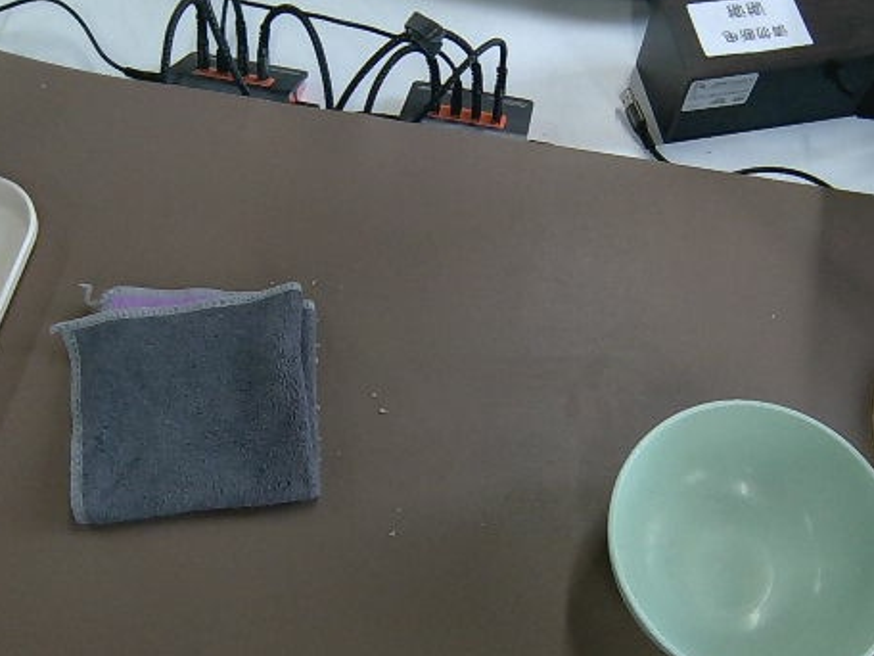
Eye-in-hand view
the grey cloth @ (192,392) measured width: 12.5 cm
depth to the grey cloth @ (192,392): 46.4 cm
